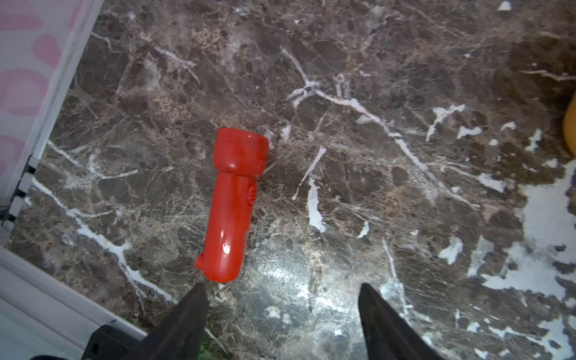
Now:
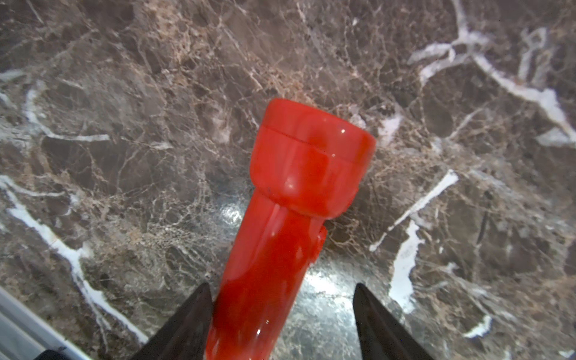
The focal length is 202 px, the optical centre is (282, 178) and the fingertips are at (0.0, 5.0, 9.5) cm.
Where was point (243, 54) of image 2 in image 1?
[206, 112]
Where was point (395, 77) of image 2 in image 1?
[282, 108]
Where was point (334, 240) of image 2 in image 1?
[272, 198]
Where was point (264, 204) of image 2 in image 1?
[222, 175]
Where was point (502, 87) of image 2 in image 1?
[332, 101]
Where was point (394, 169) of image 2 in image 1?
[293, 152]
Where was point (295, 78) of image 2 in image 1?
[234, 118]
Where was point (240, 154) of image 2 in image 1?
[212, 163]
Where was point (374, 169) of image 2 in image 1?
[284, 154]
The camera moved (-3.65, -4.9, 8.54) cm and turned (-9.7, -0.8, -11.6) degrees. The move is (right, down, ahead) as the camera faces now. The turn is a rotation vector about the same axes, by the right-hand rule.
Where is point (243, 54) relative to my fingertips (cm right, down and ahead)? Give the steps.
Same point in image 1: (206, 112)
Lens distortion: small, but non-square pixels can throw off triangulation
Depth by eye ≈ 10.5 cm
Right of the camera ≈ -2.0 cm
Down from the camera ≈ -6.0 cm
Offset = (right, down, depth) - fingertips = (-2.0, -6.0, 10.5) - (0.0, 5.0, 9.5) = (-2.0, -11.0, 1.0) cm
Between the fingers? no
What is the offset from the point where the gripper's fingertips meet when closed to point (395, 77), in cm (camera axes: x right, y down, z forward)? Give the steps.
Same point in image 1: (282, 108)
Lens distortion: small
With the camera's turn undone = (282, 108) rotated by (9.7, 0.8, 11.6) degrees = (304, 69)
Parallax in x = 304 - 395 = -91 px
Pixels from centre = 304 - 282 = 22 px
Depth = (focal length · move right - pixels from centre · move ahead) / parallax = (202 · (-3.65) - 22 · 8.54) / (-91) = (-737.3 - 187.88) / (-91) = -925.18 / (-91) = 10.2 cm
Right of the camera ≈ 5.7 cm
Down from the camera ≈ -4.8 cm
Offset = (right, down, depth) - fingertips = (5.7, -4.8, 10.2) - (0.0, 5.0, 9.5) = (5.7, -9.8, 0.7) cm
Between the fingers? no
